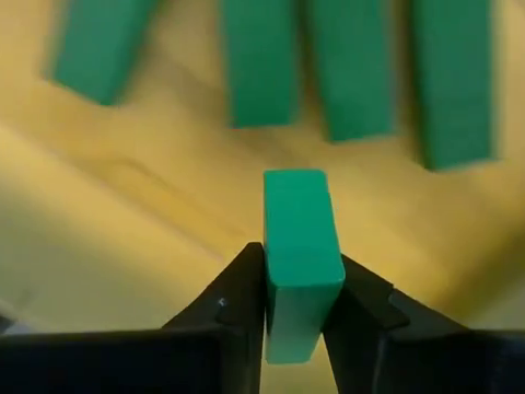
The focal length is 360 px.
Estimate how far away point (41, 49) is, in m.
0.13
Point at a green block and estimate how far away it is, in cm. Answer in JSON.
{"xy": [303, 252], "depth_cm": 7.4}
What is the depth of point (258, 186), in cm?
15.3
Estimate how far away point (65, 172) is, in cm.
15.4
